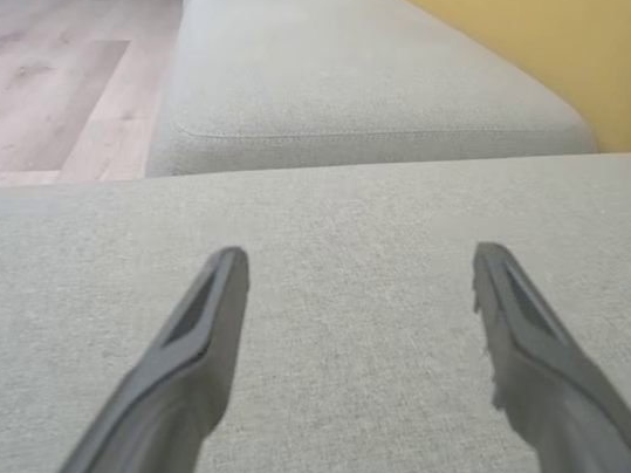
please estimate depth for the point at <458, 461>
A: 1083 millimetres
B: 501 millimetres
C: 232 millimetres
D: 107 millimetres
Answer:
C: 232 millimetres
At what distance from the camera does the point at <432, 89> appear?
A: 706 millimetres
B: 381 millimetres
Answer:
A: 706 millimetres
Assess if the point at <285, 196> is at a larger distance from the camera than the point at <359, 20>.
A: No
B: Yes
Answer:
A: No
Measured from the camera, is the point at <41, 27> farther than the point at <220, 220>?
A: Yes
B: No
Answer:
A: Yes
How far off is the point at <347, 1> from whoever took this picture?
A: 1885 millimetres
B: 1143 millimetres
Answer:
B: 1143 millimetres
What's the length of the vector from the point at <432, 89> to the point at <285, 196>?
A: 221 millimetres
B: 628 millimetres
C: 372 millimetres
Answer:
C: 372 millimetres
